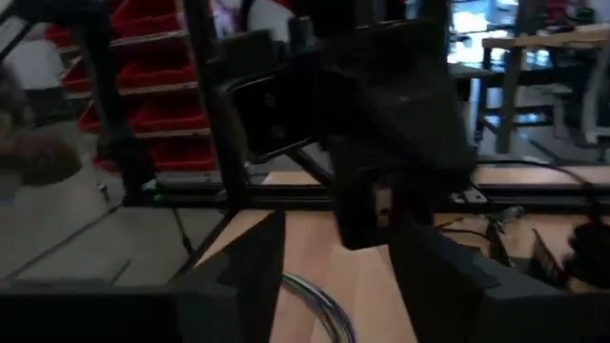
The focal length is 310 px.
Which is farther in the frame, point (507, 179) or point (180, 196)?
point (180, 196)

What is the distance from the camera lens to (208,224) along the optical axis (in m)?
0.573

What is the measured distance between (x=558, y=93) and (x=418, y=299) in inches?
100.34

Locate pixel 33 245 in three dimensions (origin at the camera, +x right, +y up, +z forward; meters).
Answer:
(-1.786, -0.469, 1.966)

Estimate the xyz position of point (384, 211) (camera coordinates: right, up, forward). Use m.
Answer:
(0.036, -0.018, 0.145)

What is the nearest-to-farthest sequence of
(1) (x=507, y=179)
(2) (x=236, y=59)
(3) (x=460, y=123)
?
(3) (x=460, y=123), (2) (x=236, y=59), (1) (x=507, y=179)

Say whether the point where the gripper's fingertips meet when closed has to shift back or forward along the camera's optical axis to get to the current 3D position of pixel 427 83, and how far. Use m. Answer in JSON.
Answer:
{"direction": "forward", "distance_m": 0.021}

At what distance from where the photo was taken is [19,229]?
221.3 cm

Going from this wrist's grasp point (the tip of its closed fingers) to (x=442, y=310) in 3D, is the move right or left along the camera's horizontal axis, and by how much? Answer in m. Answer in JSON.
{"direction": "right", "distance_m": 0.020}

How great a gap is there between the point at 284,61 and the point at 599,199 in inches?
21.88

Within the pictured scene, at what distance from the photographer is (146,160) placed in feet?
2.134

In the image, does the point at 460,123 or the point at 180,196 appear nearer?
the point at 460,123

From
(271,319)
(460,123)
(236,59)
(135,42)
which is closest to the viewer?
(271,319)

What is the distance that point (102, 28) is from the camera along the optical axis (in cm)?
57.0

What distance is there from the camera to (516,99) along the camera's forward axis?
2.142 m

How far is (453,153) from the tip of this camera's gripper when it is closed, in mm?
48

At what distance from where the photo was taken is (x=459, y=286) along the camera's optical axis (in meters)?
0.062

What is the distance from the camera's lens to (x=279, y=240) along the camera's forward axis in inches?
3.70

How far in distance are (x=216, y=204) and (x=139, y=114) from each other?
194.1cm

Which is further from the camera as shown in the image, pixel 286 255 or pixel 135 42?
pixel 135 42

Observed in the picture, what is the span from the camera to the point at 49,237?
2.045 metres

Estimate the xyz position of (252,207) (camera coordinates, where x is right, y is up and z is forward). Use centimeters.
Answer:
(-10.9, -6.6, 60.1)

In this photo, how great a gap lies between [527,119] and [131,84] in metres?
2.794

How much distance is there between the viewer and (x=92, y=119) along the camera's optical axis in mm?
2204

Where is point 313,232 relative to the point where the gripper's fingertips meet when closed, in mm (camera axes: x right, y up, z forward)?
(-2, -79, 402)

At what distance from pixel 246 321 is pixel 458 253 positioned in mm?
50

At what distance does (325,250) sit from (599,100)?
215.4cm
